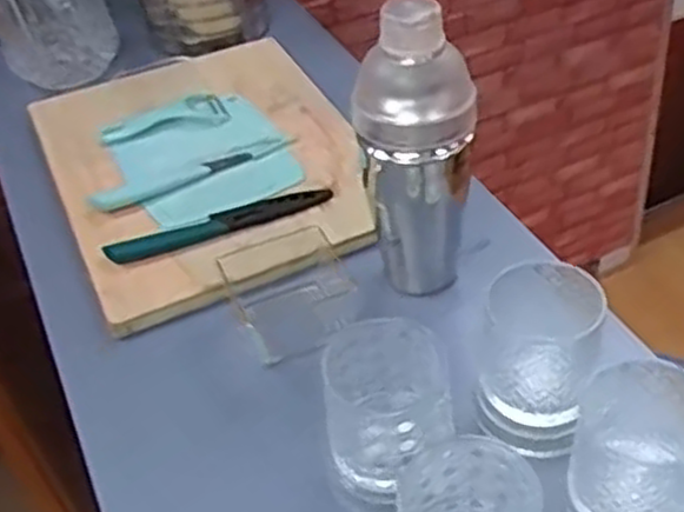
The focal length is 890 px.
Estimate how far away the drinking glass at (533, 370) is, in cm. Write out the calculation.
Edge pixels: (559, 261), (521, 454)
True size: about 13.1 cm
Size in pixels = sqrt((559 - 521)^2 + (454 - 261)^2) = 197 px
Depth = focal length * true size / size in pixels = 890 * 13.1 / 197 = 59.2 cm
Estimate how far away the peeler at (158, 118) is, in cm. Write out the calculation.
Edge pixels: (101, 131), (226, 108)
True size: about 12.2 cm
Size in pixels = sqrt((226 - 101)^2 + (131 - 108)^2) = 127 px
Depth = focal length * true size / size in pixels = 890 * 12.2 / 127 = 85.5 cm
